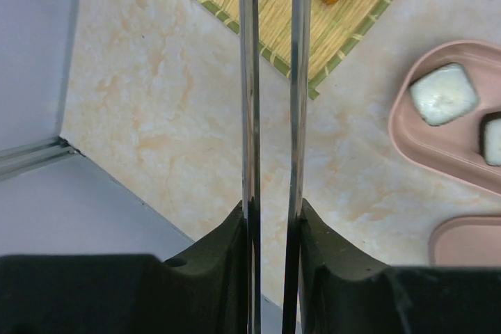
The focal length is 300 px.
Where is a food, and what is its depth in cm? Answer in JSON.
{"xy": [444, 95], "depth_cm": 23.8}
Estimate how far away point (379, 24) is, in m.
0.27
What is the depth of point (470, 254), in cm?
30.1
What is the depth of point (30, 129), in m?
0.46
